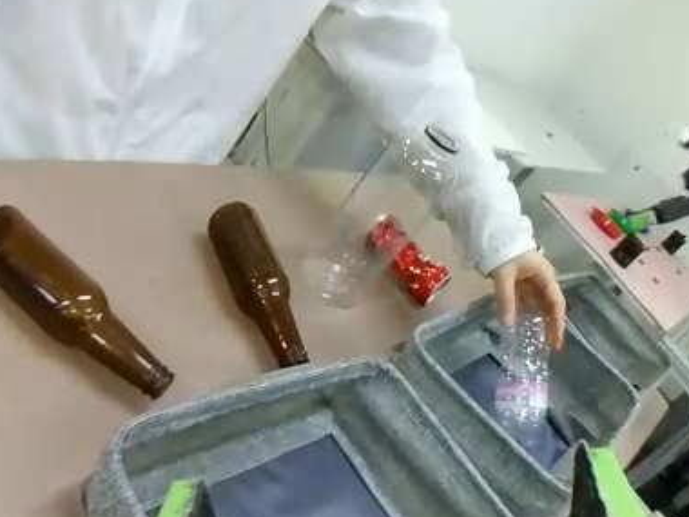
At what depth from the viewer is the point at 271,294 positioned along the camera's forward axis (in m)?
0.61

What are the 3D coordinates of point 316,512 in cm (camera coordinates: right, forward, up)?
(-2.3, 49.6, -20.1)

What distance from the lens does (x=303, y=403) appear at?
0.55m

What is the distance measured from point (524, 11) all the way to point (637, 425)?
239.7cm

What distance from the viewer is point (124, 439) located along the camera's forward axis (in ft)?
1.20

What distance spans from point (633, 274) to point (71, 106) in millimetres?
2029

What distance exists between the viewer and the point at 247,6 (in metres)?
0.66

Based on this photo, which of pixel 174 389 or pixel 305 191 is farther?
pixel 305 191

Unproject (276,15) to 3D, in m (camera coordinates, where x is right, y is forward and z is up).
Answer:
(-0.076, 0.693, 0.269)

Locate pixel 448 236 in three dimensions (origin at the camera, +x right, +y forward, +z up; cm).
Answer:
(16.3, 102.4, 3.5)

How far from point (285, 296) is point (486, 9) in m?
2.42

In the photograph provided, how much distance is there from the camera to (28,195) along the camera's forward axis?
56.5 centimetres

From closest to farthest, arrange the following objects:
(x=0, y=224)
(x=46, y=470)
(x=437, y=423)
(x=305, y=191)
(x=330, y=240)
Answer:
(x=46, y=470), (x=0, y=224), (x=437, y=423), (x=330, y=240), (x=305, y=191)

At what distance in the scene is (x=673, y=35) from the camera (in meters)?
3.53

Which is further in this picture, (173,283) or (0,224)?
(173,283)

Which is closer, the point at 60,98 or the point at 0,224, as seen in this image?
the point at 0,224

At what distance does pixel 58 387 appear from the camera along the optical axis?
44.7cm

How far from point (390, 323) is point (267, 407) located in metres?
0.29

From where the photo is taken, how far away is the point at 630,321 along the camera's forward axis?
106.7cm

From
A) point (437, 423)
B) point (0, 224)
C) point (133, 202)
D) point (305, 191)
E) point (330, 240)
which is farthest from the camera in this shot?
point (305, 191)

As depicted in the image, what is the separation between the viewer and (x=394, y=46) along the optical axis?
2.520 feet

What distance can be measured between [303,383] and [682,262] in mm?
2948

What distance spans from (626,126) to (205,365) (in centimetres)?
385.8
